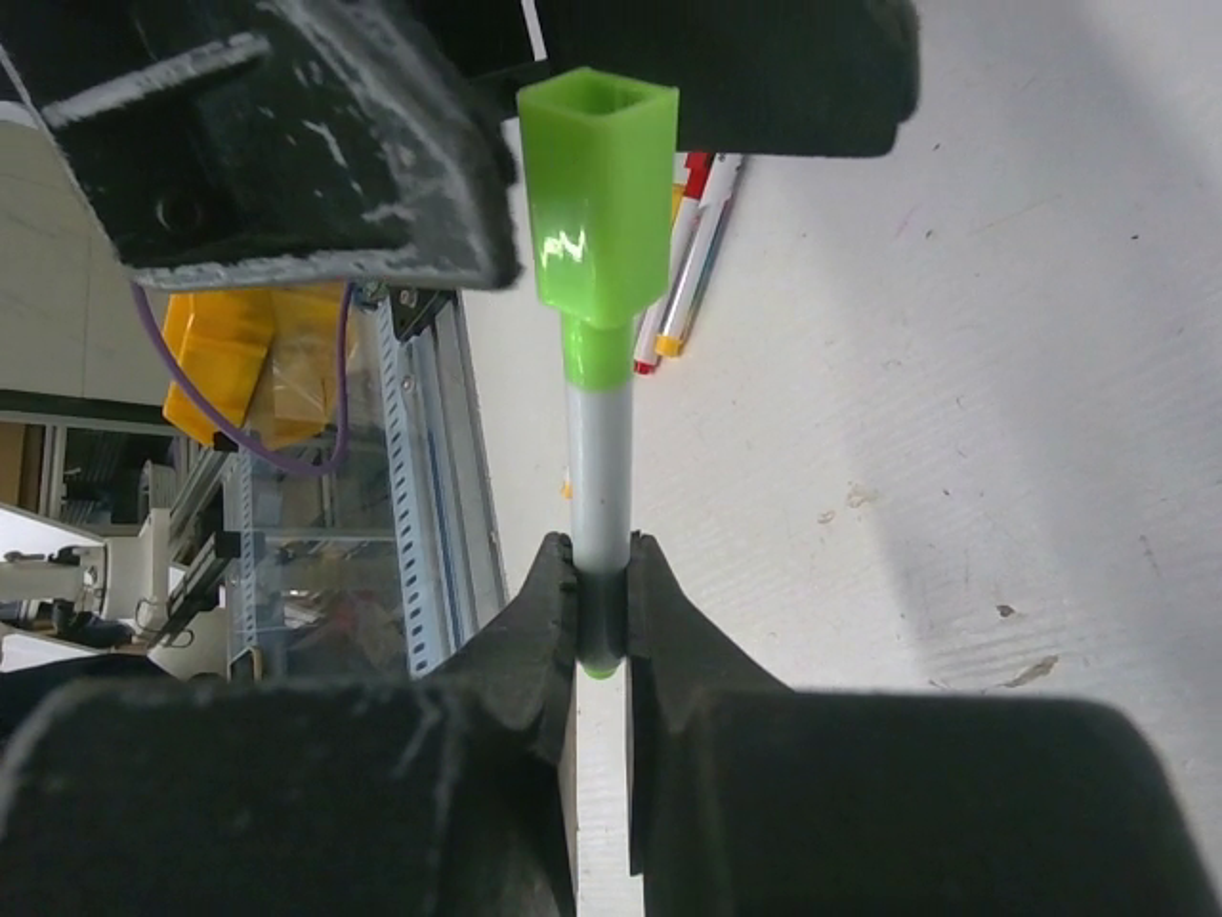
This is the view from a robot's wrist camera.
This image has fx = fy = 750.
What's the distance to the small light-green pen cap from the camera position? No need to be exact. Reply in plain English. About 7 cm.
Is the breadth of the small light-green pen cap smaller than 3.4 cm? Yes.
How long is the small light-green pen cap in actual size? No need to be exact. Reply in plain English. I make the small light-green pen cap about 4 cm.
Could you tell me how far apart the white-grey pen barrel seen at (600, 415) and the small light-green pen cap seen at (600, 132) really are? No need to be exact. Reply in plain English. They're about 4 cm apart.
